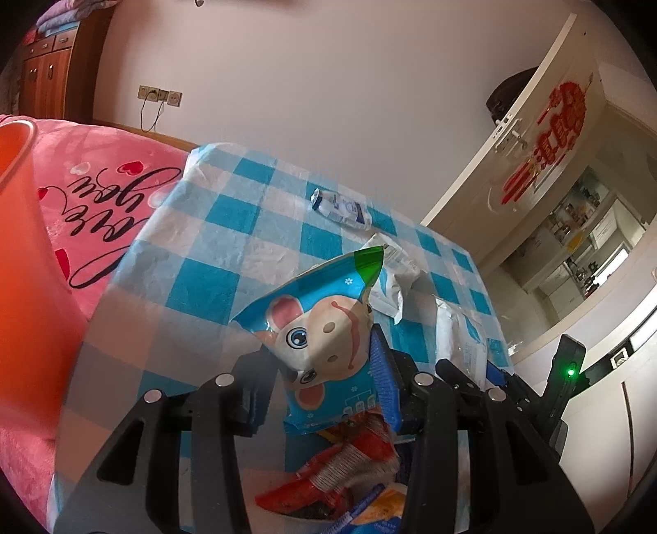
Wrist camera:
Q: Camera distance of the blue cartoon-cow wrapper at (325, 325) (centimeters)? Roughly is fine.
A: About 10cm
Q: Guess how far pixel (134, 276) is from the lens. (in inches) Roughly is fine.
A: About 7in
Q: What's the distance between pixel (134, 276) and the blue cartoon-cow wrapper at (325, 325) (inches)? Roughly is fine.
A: About 7in
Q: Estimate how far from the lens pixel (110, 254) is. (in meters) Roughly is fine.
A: About 0.26m
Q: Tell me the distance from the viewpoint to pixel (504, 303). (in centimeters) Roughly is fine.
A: About 235cm
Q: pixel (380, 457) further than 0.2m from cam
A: No
